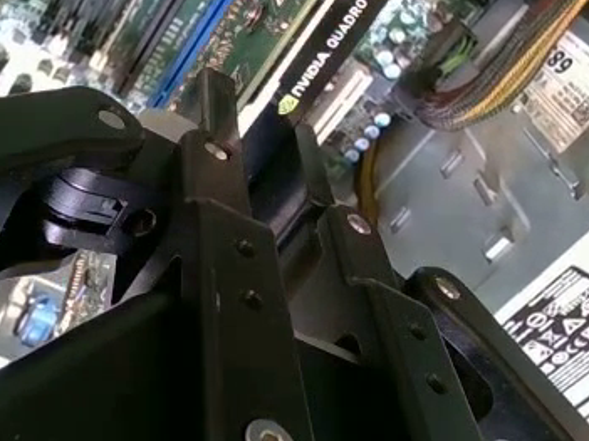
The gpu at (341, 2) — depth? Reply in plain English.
Measured from the camera, the gpu at (341, 2) is 5 inches away.
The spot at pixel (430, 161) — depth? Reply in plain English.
Measured from the camera, the spot at pixel (430, 161) is 13 inches away.
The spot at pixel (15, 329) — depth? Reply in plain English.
Measured from the camera, the spot at pixel (15, 329) is 11 inches away.
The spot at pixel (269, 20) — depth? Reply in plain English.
Measured from the camera, the spot at pixel (269, 20) is 6 inches away.
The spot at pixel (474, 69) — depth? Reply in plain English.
Measured from the camera, the spot at pixel (474, 69) is 13 inches away.
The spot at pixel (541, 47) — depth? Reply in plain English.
Measured from the camera, the spot at pixel (541, 47) is 11 inches away.
